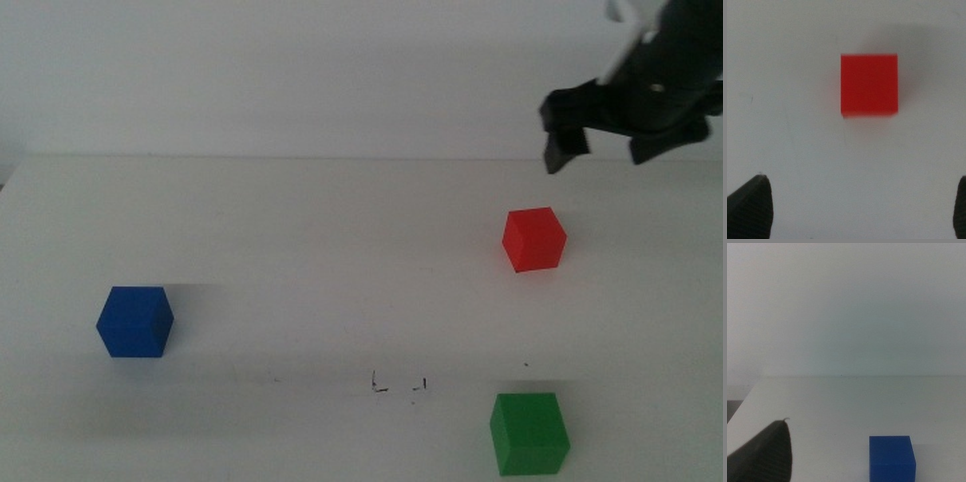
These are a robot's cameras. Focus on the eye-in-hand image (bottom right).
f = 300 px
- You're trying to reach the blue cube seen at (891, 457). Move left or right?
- Right.
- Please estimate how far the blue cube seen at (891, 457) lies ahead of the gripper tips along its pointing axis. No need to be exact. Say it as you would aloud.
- Seventeen centimetres.
